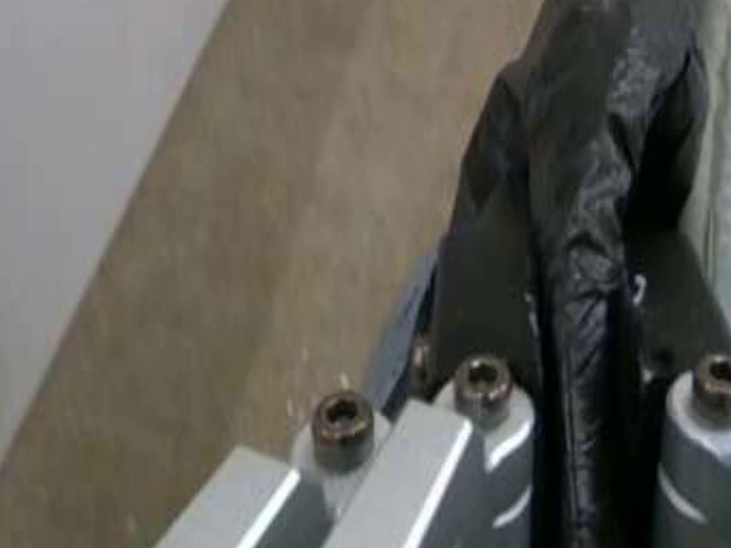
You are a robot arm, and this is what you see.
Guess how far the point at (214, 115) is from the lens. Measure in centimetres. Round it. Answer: 74 centimetres
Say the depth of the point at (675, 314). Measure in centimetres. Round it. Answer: 10 centimetres
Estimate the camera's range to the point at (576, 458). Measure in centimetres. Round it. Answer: 9 centimetres
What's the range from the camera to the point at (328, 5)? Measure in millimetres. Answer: 835 millimetres
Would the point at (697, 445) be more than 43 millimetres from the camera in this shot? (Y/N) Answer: Y
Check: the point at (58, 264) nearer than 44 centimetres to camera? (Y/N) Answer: N
